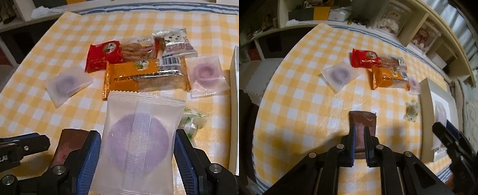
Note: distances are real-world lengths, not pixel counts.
Operator: How far is the spot at pixel (x=234, y=156) located from the spot at pixel (x=161, y=191)? Reply in plain English.
Robot: The actual distance between the spot at pixel (x=234, y=156) and the spot at pixel (x=161, y=191) is close to 0.097 meters.
Operator: What depth does the camera see the purple round cake at (x=139, y=144) at? Reply in plain English.
Robot: The purple round cake at (x=139, y=144) lies at roughly 0.122 meters from the camera.
Operator: For the spot at pixel (x=161, y=191) and the spot at pixel (x=176, y=11), whose distance to the camera is larger? Reply in plain English.
Robot: Of the two, the spot at pixel (x=161, y=191) and the spot at pixel (x=176, y=11), the farther is the spot at pixel (x=176, y=11).
Operator: Not the pixel distance, the real one: how far is the purple round cake at (x=139, y=144) from the spot at pixel (x=52, y=80)? Reply in plain English.
Robot: The spot at pixel (x=52, y=80) lies at a distance from the purple round cake at (x=139, y=144) of about 0.234 meters.
